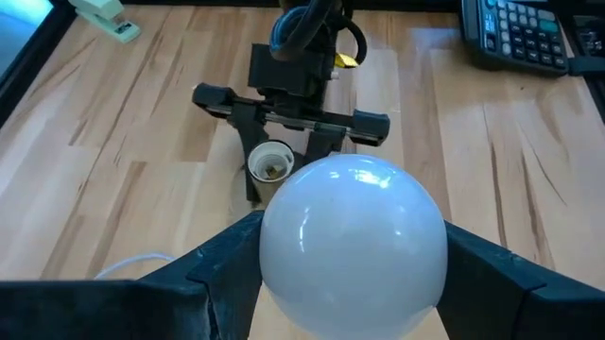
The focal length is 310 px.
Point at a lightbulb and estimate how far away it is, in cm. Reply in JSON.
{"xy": [351, 247], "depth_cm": 7.8}
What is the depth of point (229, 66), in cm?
41.5
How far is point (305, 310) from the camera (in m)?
0.083
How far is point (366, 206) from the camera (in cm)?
8.1
